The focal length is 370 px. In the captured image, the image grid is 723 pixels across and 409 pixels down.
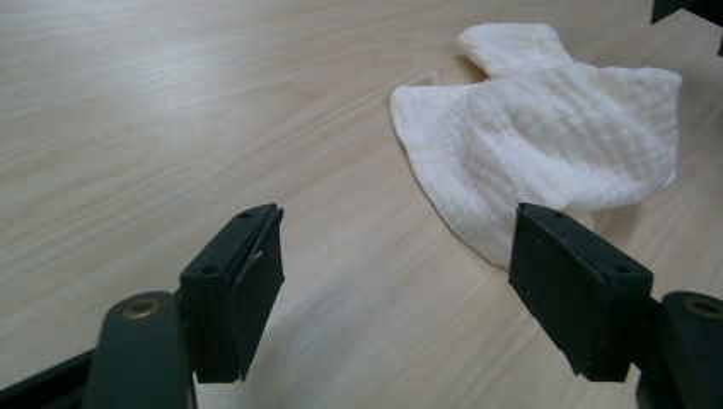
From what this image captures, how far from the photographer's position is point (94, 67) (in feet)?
0.625

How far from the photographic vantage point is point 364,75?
232mm

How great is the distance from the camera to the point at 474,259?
164 millimetres

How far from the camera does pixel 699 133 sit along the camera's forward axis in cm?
26.9

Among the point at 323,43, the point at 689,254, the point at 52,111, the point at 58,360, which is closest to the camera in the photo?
the point at 58,360

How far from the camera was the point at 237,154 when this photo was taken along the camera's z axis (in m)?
0.174

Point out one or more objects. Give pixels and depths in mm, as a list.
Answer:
- cloth (544, 145): 174 mm

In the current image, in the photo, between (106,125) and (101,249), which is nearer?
(101,249)

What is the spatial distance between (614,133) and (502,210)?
6.0 cm

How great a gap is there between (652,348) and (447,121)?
168 millimetres

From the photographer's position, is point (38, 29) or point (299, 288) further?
point (38, 29)

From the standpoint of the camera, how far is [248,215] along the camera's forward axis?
92mm

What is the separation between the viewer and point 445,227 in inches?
6.77

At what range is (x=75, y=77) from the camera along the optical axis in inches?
7.22

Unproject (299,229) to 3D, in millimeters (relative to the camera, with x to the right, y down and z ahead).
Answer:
(-26, 10, 156)

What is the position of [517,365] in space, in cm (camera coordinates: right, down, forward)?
(5.9, 6.1, 13.9)

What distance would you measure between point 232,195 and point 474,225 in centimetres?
11.1

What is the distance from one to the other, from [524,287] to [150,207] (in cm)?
14.0
